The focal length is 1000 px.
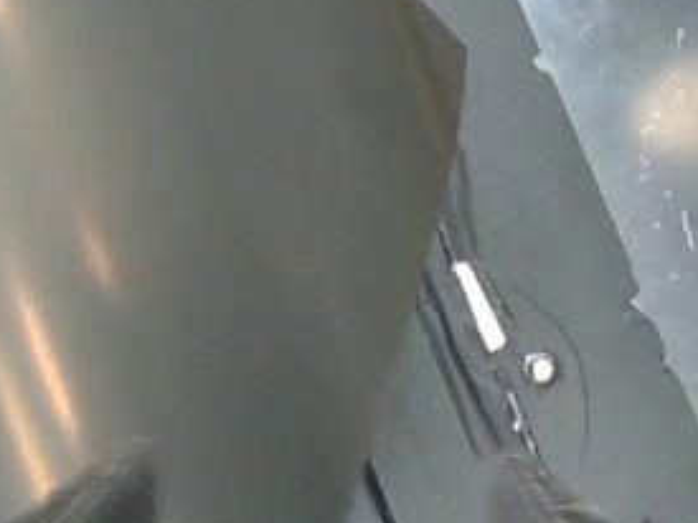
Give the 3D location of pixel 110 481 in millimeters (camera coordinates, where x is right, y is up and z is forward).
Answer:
(-31, -29, 130)

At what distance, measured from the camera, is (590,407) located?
38.0 cm

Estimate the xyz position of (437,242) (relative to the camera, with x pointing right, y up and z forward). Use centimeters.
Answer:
(3.5, 0.7, 39.0)

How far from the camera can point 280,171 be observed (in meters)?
0.395

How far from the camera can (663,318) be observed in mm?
383

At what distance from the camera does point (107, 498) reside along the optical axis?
0.396ft

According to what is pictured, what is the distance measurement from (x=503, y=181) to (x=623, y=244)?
5.3 centimetres

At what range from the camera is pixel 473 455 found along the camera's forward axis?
1.245 feet

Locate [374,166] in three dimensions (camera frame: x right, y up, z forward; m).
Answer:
(0.010, 0.037, 0.395)

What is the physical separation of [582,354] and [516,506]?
0.854 feet

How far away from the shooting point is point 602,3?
40.0cm

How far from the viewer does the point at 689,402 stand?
0.379 metres

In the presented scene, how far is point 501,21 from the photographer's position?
0.400 meters

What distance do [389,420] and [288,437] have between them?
0.131 ft

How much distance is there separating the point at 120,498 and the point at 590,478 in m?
0.284

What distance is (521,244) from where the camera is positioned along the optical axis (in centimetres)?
38.9
